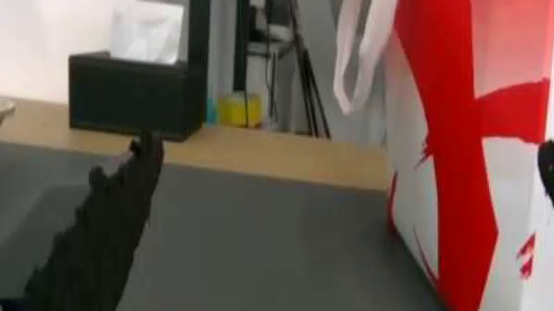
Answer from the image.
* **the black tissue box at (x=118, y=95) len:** 23.0 cm
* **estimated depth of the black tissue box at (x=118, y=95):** 75.7 cm
